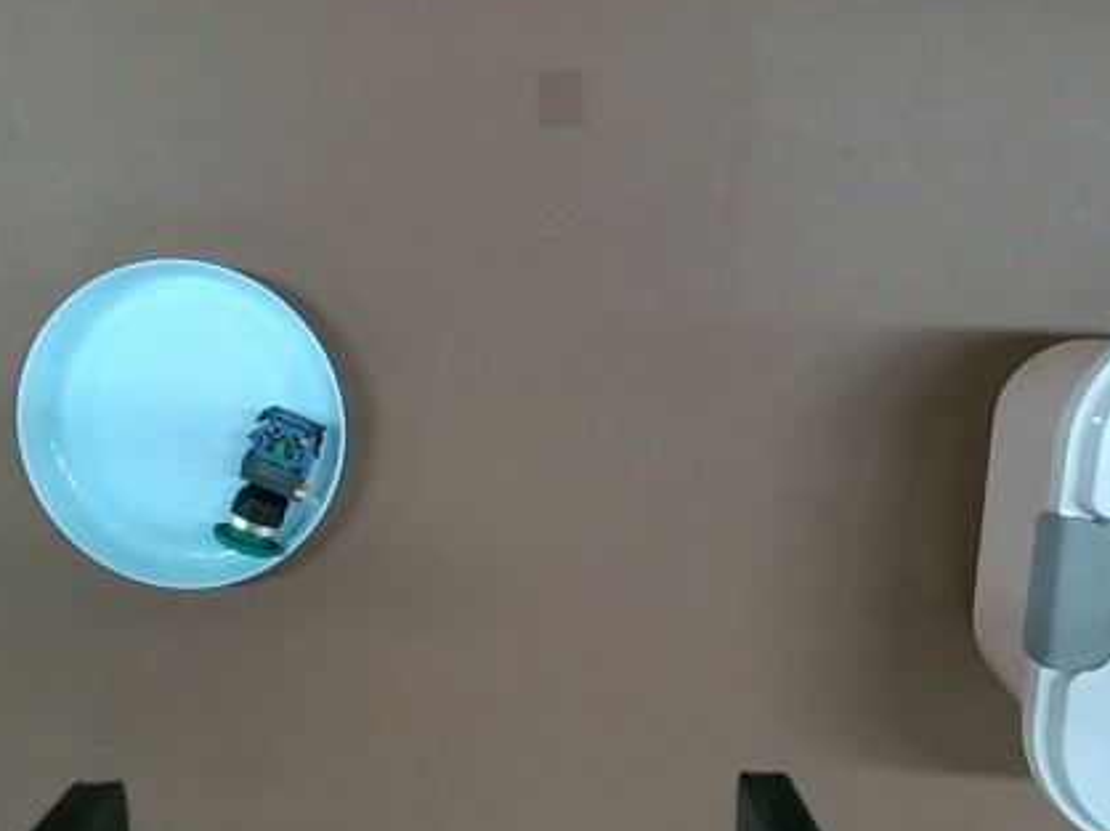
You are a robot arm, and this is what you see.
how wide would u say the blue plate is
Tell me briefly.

Probably around 0.185 m.

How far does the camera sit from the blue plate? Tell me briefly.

Close to 0.582 m.

